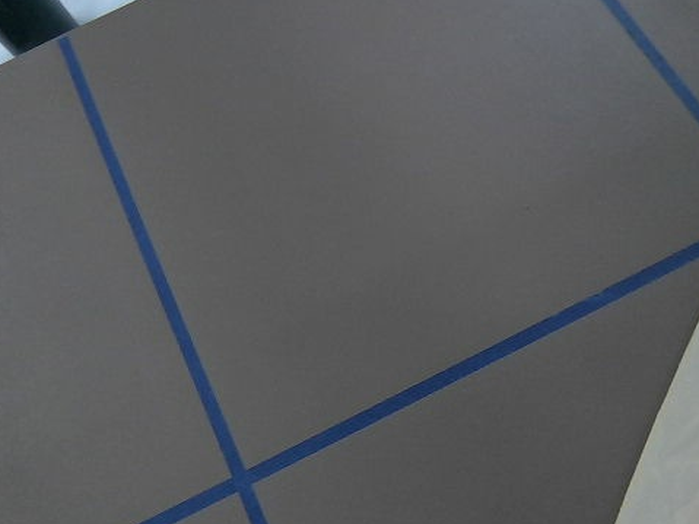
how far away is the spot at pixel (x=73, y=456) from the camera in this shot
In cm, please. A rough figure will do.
About 46 cm.

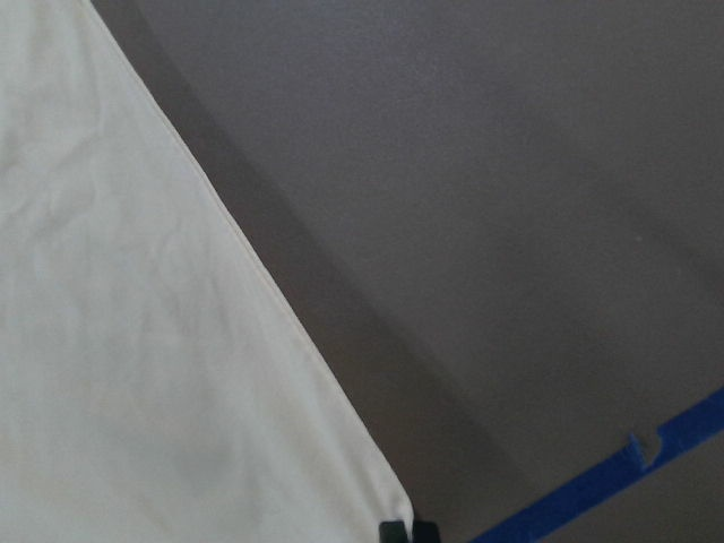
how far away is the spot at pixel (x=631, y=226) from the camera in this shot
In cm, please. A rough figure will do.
About 18 cm.

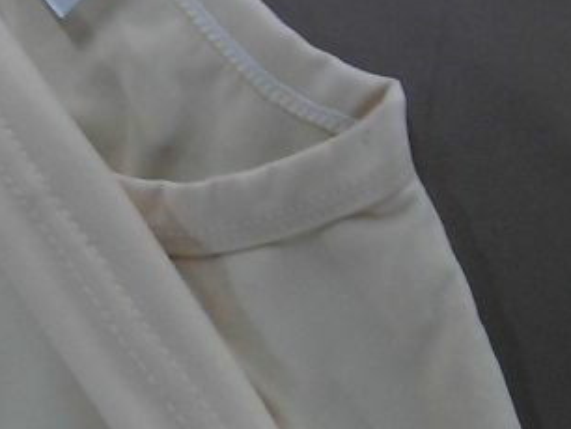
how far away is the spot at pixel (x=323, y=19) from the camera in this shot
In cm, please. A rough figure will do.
About 21 cm.

